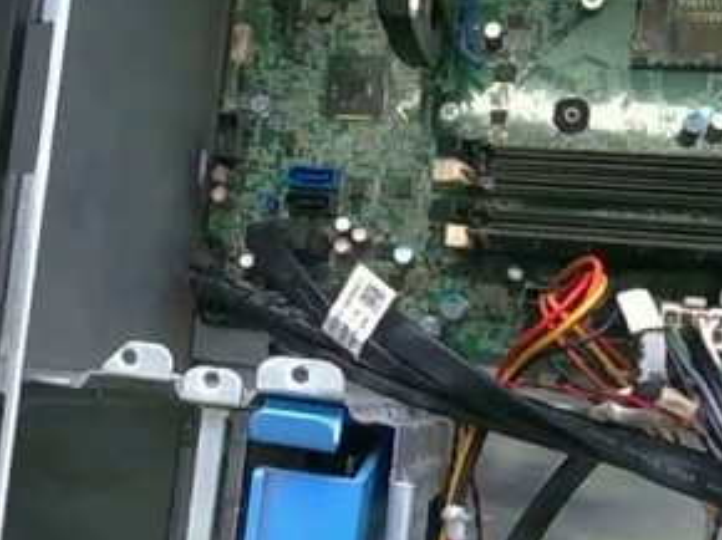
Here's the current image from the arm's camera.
Measured from the camera, the surface at 491,120 is 332 mm away.
From the surface at 491,120 to the surface at 514,90 it is 12 mm.
The range from the camera to the surface at 695,252 is 294 mm.
Looking through the camera, the surface at 436,217 is about 323 mm away.
